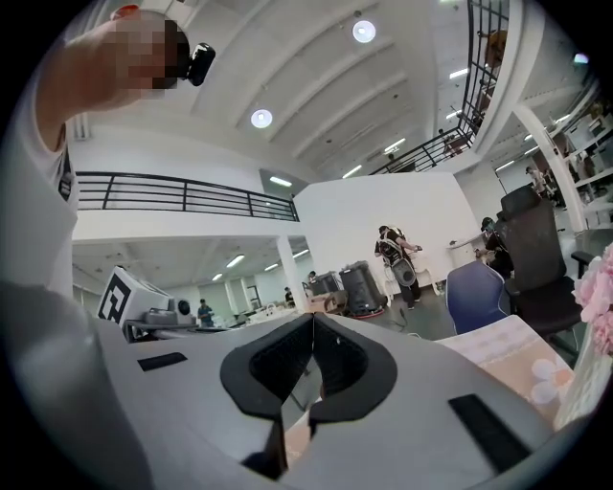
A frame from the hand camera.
The point at 434,209 lies at roughly 2.2 m from the camera.
The point at 230,295 lies at roughly 5.8 m from the camera.
The point at 343,310 lies at roughly 2.3 m from the camera.
The point at 232,178 lies at roughly 3.0 m from the camera.
The point at 368,183 lies at roughly 2.9 m from the camera.
The point at 267,174 lies at roughly 4.4 m from the camera.
The point at 232,178 and the point at 434,209 sit about 4.3 m from each other.
From the lens, the point at 400,304 is about 2.2 m away.
